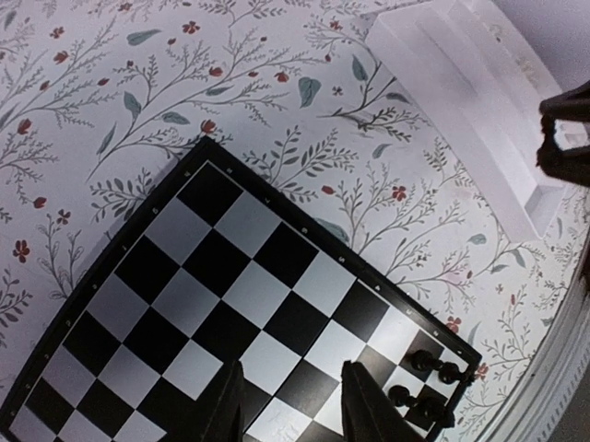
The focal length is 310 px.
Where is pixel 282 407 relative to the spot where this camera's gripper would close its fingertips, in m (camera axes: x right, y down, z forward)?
(-0.007, 0.070, 0.082)

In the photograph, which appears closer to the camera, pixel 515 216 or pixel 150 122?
pixel 150 122

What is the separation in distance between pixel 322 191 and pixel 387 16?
0.195 m

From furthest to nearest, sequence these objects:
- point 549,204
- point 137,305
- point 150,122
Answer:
point 549,204 → point 150,122 → point 137,305

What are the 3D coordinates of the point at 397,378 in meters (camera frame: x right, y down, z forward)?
(0.075, 0.115, 0.196)

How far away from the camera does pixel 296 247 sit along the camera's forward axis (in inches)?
7.94

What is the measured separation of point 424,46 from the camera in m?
0.294

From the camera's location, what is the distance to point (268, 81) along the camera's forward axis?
0.799ft

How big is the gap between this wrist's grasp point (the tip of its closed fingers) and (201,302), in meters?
0.103

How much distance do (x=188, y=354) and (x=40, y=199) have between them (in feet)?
0.523

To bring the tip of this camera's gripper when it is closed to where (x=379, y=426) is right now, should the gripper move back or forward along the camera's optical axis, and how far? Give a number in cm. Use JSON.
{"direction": "back", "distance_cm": 3.6}

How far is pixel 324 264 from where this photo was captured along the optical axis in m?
0.203

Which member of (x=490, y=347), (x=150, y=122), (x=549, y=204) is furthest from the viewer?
(x=549, y=204)

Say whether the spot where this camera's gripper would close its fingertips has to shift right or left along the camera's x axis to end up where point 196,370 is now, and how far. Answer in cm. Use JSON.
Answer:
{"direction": "left", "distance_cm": 5.9}

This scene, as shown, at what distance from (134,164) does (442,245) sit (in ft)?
0.830

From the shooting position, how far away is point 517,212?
0.240 m

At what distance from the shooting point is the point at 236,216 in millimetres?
197

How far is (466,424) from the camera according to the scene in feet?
0.707

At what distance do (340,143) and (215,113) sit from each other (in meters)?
0.101

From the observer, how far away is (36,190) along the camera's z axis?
184mm

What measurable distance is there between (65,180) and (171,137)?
0.289 ft

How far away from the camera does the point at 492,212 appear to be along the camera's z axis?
0.268 metres

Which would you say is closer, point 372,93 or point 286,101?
point 286,101

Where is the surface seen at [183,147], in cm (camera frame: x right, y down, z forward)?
(-7.9, -5.0, 21.6)

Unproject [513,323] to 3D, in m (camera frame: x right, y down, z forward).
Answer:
(0.221, 0.107, 0.248)

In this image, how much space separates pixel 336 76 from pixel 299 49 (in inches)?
1.71

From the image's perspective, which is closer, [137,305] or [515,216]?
[137,305]
